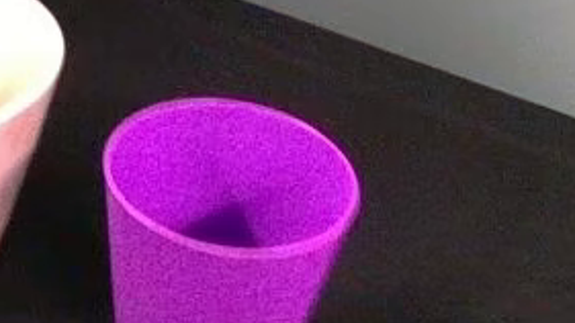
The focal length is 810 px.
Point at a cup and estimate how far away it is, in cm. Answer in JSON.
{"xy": [234, 201], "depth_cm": 23.6}
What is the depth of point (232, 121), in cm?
22.7
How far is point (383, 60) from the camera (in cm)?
43.3
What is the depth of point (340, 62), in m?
0.43
